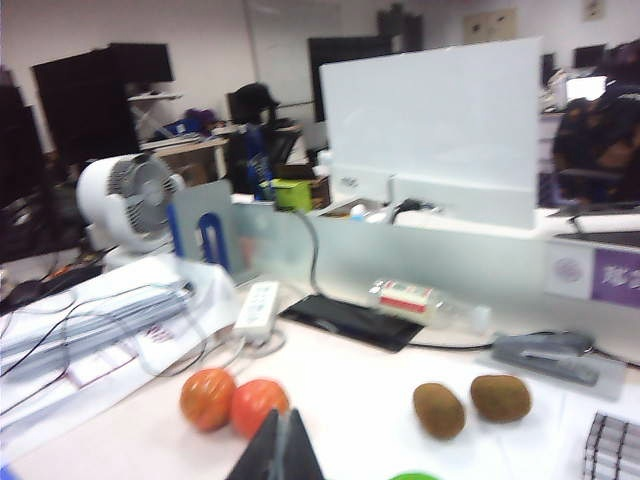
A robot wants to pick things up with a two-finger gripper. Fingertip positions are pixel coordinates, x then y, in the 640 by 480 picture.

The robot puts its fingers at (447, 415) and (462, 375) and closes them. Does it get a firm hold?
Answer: No

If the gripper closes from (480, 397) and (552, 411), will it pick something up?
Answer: No

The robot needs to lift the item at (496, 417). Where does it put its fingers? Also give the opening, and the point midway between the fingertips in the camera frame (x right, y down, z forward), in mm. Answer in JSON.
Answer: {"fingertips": [[462, 399], [538, 405]], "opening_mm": 88, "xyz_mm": [215, 203, 565]}

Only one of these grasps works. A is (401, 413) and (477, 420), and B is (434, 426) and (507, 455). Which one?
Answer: A

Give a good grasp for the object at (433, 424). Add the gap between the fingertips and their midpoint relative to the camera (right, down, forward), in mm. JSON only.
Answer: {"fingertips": [[406, 404], [471, 428]], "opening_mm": 83, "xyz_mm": [136, 215, 554]}

